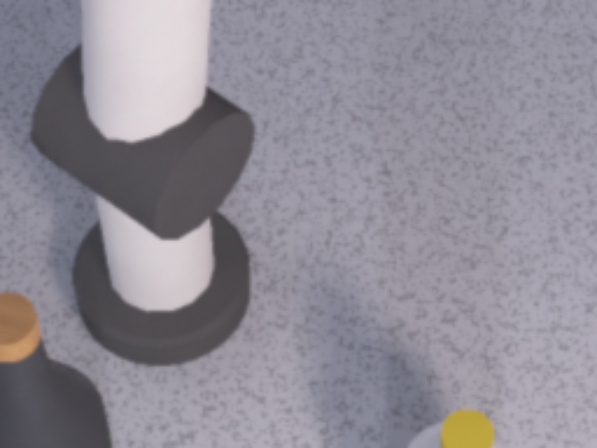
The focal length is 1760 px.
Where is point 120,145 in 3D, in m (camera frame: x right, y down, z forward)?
(-0.102, -0.045, 1.027)

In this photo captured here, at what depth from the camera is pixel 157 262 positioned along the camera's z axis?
3.714 feet

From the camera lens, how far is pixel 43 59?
4.398ft

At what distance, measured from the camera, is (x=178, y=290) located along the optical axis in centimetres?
116.8

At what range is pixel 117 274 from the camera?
1166mm

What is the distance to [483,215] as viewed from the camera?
1.27 metres

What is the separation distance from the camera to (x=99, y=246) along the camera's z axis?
121.2 cm

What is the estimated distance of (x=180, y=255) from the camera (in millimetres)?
1134

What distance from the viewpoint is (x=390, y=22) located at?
1.36m

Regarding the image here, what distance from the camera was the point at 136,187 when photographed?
1.03m
